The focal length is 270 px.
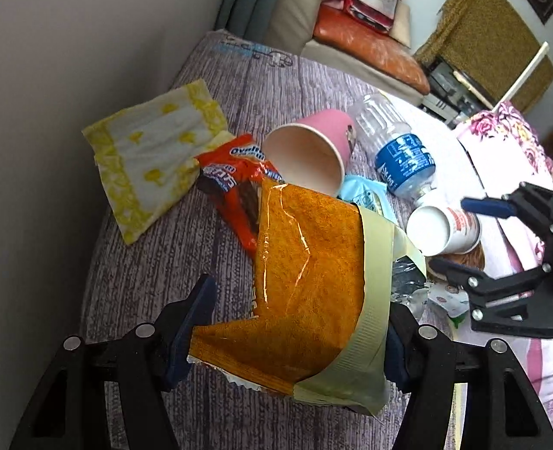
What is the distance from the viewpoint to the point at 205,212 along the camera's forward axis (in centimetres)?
20.4

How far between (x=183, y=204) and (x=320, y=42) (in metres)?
1.020

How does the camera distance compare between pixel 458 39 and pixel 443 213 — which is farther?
pixel 458 39

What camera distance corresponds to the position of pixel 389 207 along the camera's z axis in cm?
22.6

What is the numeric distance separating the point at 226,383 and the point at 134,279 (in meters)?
0.093

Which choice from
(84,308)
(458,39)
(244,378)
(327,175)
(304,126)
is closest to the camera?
(244,378)

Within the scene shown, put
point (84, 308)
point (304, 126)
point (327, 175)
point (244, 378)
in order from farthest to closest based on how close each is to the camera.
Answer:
point (327, 175) > point (304, 126) > point (84, 308) > point (244, 378)

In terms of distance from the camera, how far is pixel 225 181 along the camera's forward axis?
173mm

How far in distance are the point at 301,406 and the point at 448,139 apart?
1.864ft

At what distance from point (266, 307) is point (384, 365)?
0.161ft

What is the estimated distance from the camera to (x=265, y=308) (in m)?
0.092

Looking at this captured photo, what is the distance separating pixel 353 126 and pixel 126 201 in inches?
8.57

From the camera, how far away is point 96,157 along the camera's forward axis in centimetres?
18.5

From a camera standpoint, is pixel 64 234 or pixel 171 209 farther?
pixel 64 234

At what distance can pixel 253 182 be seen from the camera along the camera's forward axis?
0.599ft

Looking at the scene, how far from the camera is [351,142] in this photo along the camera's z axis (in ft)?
0.749

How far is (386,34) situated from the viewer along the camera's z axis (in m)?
1.025

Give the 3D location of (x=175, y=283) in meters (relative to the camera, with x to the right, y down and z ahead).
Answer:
(-0.069, 0.040, 0.171)

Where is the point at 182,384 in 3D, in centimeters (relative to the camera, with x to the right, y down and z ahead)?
(-6.1, 10.2, 14.0)

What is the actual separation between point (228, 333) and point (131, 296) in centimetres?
10.9

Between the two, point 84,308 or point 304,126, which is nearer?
point 84,308

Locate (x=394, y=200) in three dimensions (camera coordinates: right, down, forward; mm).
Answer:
(138, -28, 289)

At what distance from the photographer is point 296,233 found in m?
0.111
